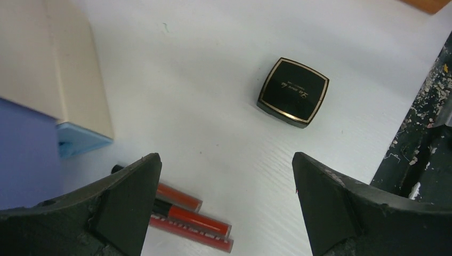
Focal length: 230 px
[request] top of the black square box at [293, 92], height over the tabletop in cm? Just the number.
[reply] 1.9
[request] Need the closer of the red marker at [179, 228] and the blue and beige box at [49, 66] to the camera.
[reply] blue and beige box
